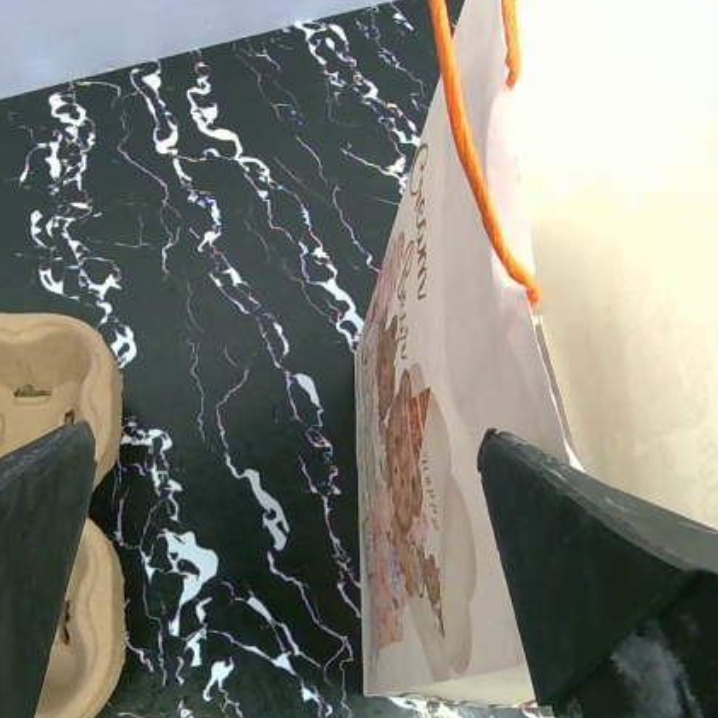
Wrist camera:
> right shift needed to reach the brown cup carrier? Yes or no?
no
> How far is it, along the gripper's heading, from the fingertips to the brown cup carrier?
about 16.0 centimetres
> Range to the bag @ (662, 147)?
about 26.6 centimetres
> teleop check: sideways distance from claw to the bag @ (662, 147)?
right: 14.7 centimetres
